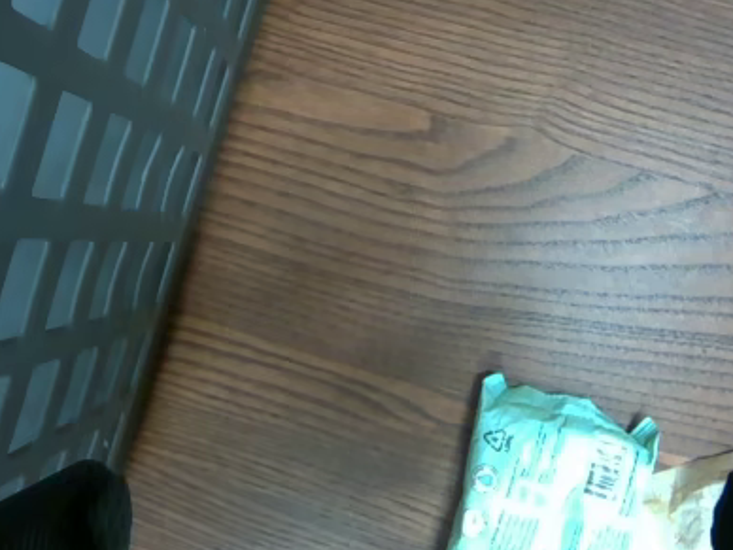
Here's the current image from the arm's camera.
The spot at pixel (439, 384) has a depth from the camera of 28.1 centimeters.
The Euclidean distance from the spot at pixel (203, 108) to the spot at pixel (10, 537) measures 20.7 centimeters.
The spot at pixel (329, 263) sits 28.8 centimeters from the camera.
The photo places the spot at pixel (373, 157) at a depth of 28.4 centimeters.
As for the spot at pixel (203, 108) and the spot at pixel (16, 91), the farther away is the spot at pixel (203, 108).
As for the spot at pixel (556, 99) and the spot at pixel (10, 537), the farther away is the spot at pixel (556, 99).
